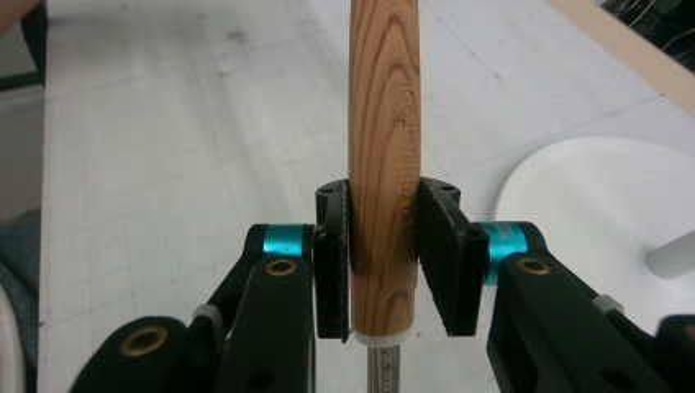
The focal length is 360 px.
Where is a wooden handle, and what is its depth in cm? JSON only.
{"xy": [384, 31], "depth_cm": 8.5}
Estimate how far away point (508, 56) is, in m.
0.341
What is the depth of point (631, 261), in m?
0.218
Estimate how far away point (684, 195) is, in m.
0.246
